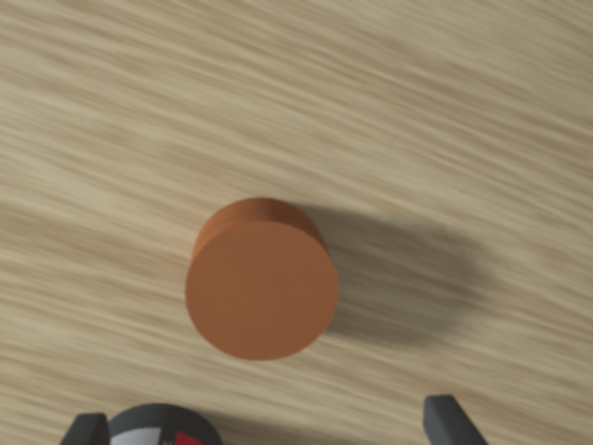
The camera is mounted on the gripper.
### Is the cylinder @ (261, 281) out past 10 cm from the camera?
yes

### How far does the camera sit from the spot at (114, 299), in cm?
about 20.1 cm

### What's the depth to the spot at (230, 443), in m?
about 0.225 m

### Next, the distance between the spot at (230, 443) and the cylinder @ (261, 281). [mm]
about 88 mm

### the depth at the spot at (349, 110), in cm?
about 18.8 cm

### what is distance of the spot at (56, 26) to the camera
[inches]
about 6.7 in

